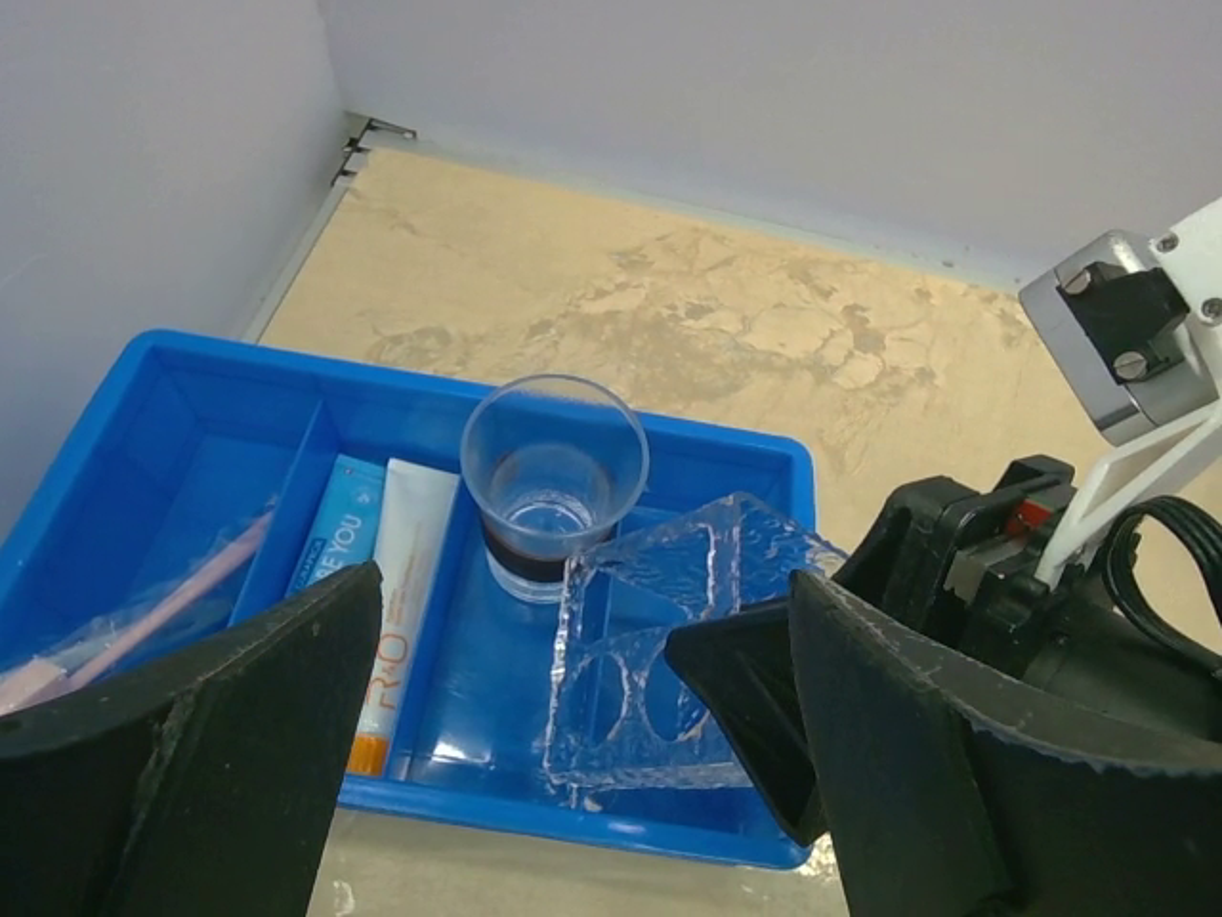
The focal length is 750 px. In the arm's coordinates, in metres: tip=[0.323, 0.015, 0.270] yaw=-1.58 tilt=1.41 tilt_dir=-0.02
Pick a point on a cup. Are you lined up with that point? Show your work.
Cup: pixel (554, 457)
Spot straight below the gripper: (552, 758)
Gap right in the picture ≈ -0.005 m
Gap up in the picture ≈ 0.149 m
Picture right, in the arm's axes = (cos(yaw), sin(yaw)) = (cos(-1.58), sin(-1.58)) = (-0.009, -1.000)
Picture up, in the arm's axes = (-sin(yaw), cos(yaw)) = (1.000, -0.009)
Move = gap right × picture right + gap up × picture up = -0.005 × (-0.009, -1.000) + 0.149 × (1.000, -0.009) = (0.149, 0.004) m
Goal = tip + move = (0.323, 0.015) + (0.149, 0.004) = (0.472, 0.019) m
Distance to move = √(0.149² + 0.004²) = 0.149 m
Lined up (within 0.02 m)? 0.149 ≥ 0.02, so no
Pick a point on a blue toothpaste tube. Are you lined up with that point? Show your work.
Blue toothpaste tube: pixel (340, 539)
Spot straight below the gripper: (552, 758)
Gap right in the picture ≈ -0.113 m
Gap up in the picture ≈ 0.115 m
Picture right, in the arm's axes = (cos(yaw), sin(yaw)) = (cos(-1.58), sin(-1.58)) = (-0.009, -1.000)
Picture up, in the arm's axes = (-sin(yaw), cos(yaw)) = (1.000, -0.009)
Move = gap right × picture right + gap up × picture up = -0.113 × (-0.009, -1.000) + 0.115 × (1.000, -0.009) = (0.116, 0.112) m
Goal = tip + move = (0.323, 0.015) + (0.116, 0.112) = (0.439, 0.127) m
Distance to move = √(0.116² + 0.112²) = 0.161 m
Lined up (within 0.02 m)? 0.161 ≥ 0.02, so no
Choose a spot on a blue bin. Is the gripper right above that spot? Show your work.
Blue bin: pixel (201, 430)
Spot straight below the gripper: (552, 758)
Gap right in the picture ≈ -0.208 m
Gap up in the picture ≈ 0.185 m
Picture right, in the arm's axes = (cos(yaw), sin(yaw)) = (cos(-1.58), sin(-1.58)) = (-0.009, -1.000)
Picture up, in the arm's axes = (-sin(yaw), cos(yaw)) = (1.000, -0.009)
Move = gap right × picture right + gap up × picture up = -0.208 × (-0.009, -1.000) + 0.185 × (1.000, -0.009) = (0.187, 0.206) m
Goal = tip + move = (0.323, 0.015) + (0.187, 0.206) = (0.510, 0.221) m
Distance to move = √(0.187² + 0.206²) = 0.278 m
Lined up (within 0.02 m)? 0.278 ≥ 0.02, so no
